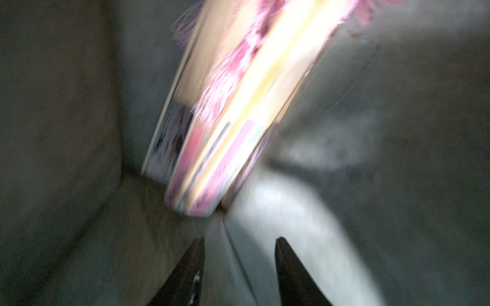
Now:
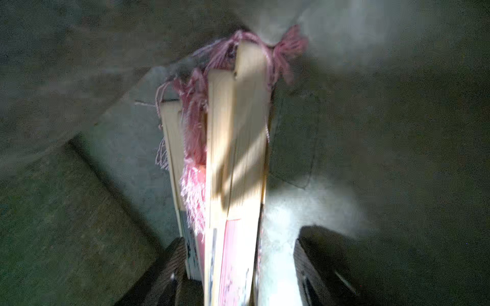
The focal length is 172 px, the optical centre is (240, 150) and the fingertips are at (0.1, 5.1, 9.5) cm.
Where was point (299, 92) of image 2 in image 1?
[361, 36]
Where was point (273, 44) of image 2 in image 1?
out of view
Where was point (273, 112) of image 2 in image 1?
[328, 44]
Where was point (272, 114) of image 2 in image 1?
[327, 45]
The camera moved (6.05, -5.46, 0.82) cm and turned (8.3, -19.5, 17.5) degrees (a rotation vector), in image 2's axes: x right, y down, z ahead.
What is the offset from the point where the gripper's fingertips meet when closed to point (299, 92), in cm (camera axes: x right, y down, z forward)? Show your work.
Match in image 1: (361, 36)
Lens distortion: small
Corrected for the turn = (361, 36) rotated by (-8.3, 19.5, -17.5) degrees = (403, -5)
Shift in x = 403 - 299 = 104 px
Pixels from centre = 403 - 240 = 163 px
Depth = (focal length · move right - pixels from centre · move ahead) / shift = (172 · 6.05 - 163 · 0.82) / 104 = (1040.6 - 133.66) / 104 = 906.94 / 104 = 8.7 cm
Right of the camera ≈ 3.0 cm
Down from the camera ≈ -2.7 cm
Offset = (right, down, depth) - fingertips = (3.0, -2.7, 8.7) - (0.1, 5.1, 9.5) = (2.9, -7.8, -0.8) cm
If I closed now, would that point be between the fingertips? no
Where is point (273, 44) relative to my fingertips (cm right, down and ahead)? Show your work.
Match in image 1: out of view, so can't triangulate
Depth by eye ≈ 7.7 cm
Right of the camera ≈ 1.5 cm
Down from the camera ≈ -4.4 cm
Offset = (right, down, depth) - fingertips = (1.5, -4.4, 7.7) - (0.1, 5.1, 9.5) = (1.4, -9.5, -1.8) cm
If I closed now, would that point be between the fingertips? no
